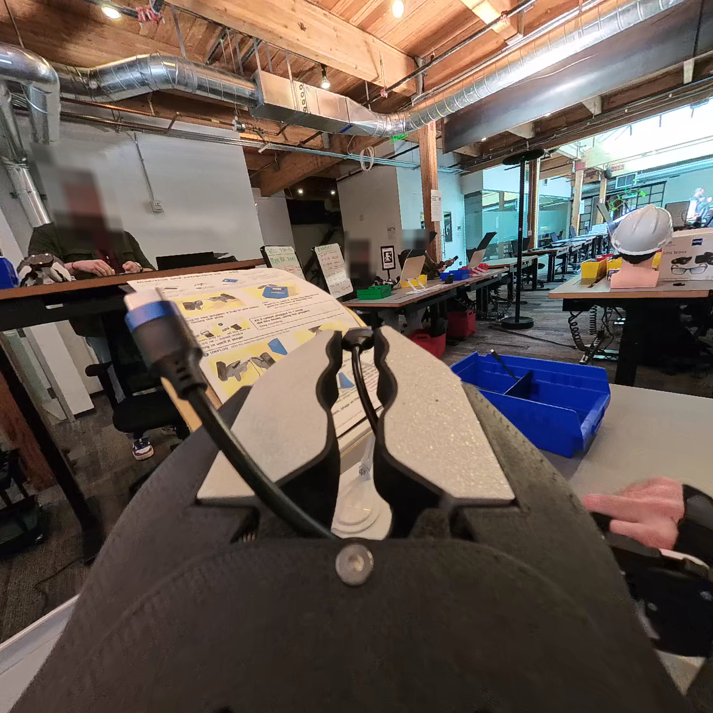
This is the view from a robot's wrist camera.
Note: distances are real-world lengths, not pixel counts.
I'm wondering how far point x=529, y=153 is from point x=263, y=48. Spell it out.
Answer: Three hundred seven centimetres.
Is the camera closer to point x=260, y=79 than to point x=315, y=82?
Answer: Yes.
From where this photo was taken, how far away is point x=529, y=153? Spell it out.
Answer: Three hundred sixteen centimetres.
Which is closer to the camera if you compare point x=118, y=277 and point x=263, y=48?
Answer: Point x=118, y=277.
